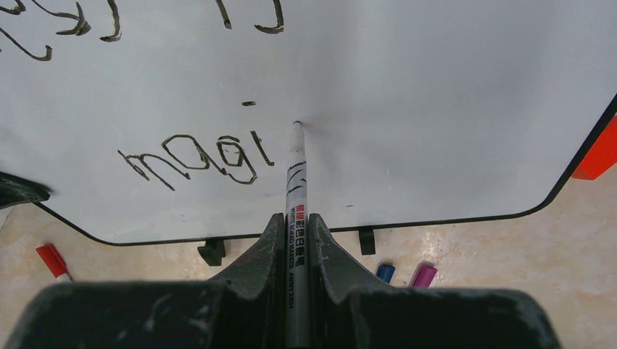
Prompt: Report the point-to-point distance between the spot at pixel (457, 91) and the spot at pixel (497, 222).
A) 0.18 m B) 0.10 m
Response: A) 0.18 m

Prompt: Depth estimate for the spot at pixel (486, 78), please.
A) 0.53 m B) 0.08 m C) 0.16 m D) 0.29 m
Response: C) 0.16 m

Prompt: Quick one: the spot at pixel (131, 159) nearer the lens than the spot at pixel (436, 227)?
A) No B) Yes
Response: B) Yes

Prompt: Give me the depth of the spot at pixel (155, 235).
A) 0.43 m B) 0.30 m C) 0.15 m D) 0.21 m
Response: B) 0.30 m

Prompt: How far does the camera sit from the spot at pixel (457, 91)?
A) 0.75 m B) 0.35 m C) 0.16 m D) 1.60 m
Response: C) 0.16 m

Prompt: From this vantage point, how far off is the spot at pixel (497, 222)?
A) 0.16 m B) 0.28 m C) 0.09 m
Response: B) 0.28 m

